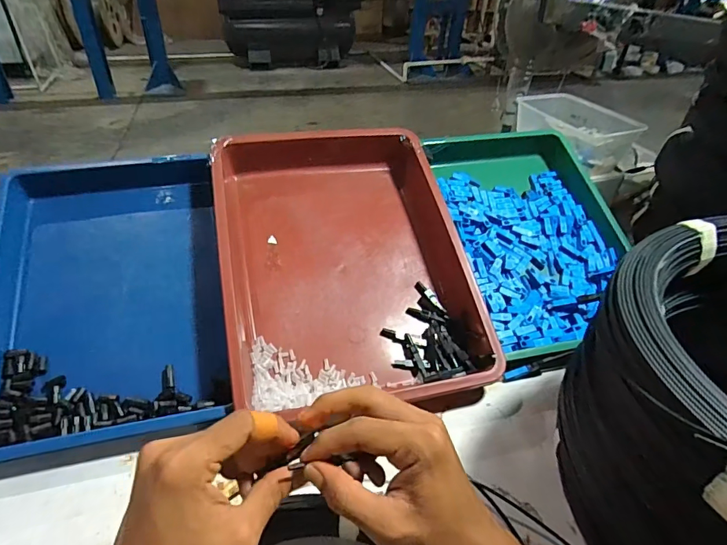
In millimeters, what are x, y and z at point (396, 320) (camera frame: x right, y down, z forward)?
(36, 54, 501)

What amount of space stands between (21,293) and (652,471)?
1.852 ft

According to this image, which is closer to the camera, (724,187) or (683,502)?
(683,502)

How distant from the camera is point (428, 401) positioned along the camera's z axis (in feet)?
1.511

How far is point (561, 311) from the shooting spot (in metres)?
0.527

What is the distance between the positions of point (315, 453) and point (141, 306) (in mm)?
289

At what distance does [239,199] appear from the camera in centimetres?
54.0

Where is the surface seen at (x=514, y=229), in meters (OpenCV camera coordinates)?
(0.194, -0.055, 0.580)

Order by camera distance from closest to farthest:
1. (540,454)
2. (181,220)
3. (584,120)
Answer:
1. (540,454)
2. (181,220)
3. (584,120)

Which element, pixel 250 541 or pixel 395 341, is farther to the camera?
pixel 395 341

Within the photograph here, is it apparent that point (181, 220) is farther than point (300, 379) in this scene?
Yes

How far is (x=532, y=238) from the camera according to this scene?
22.78 inches

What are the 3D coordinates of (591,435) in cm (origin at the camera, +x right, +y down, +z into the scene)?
(16.0, 11.5, 31.9)

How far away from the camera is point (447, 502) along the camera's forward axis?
0.259m

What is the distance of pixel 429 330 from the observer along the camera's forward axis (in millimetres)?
496

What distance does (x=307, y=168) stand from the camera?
59.7cm

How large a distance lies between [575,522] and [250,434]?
0.279 meters

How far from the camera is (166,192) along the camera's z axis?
0.531 meters

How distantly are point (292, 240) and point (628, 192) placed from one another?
0.603 m

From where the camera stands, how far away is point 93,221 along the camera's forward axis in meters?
0.494

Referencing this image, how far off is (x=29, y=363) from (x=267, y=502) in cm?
30.6

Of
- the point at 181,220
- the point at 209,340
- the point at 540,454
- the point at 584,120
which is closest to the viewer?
the point at 540,454

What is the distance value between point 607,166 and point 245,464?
0.664 metres
